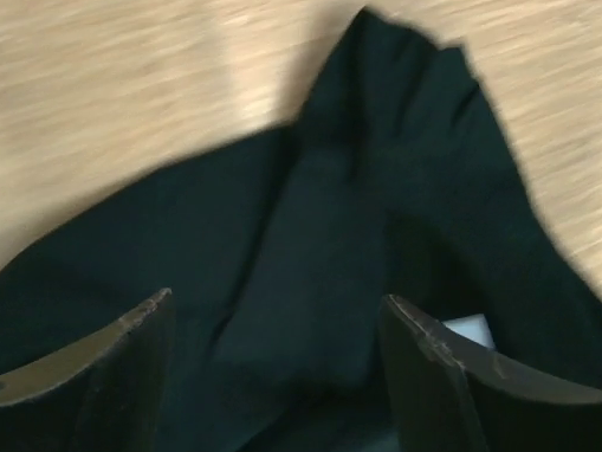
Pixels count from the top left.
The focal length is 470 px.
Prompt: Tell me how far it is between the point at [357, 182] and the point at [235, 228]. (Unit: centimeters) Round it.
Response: About 8 centimeters, straight-line.

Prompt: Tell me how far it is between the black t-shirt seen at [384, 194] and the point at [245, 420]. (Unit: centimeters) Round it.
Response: About 19 centimeters, straight-line.

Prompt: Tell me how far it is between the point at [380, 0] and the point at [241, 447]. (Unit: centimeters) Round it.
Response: About 32 centimeters, straight-line.

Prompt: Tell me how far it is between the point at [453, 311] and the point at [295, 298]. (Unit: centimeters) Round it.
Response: About 12 centimeters, straight-line.

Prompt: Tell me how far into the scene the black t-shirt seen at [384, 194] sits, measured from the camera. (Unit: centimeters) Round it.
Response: Roughly 31 centimeters from the viewpoint.

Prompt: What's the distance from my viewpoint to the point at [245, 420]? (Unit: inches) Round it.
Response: Close to 13 inches.

